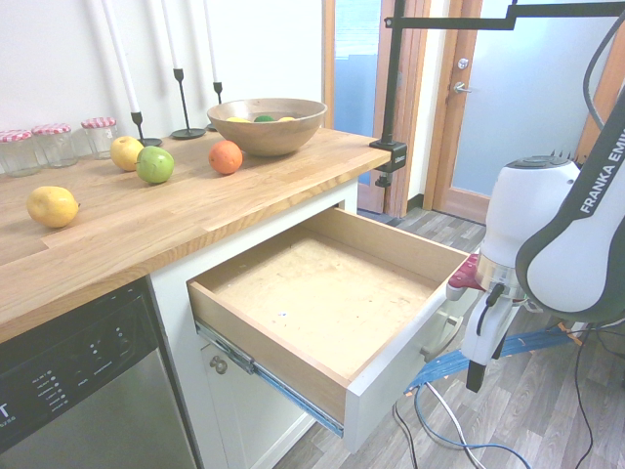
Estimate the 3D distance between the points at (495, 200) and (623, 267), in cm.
16.7
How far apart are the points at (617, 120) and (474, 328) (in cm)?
27.5
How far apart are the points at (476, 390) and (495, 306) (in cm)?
16.4
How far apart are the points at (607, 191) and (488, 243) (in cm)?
18.1
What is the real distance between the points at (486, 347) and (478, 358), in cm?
2.1
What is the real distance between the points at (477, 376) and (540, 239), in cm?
26.9
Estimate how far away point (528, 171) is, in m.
0.439
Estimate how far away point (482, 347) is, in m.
0.482
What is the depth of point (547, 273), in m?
0.369
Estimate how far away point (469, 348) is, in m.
0.495
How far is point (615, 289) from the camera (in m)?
0.337
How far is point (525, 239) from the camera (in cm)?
46.2
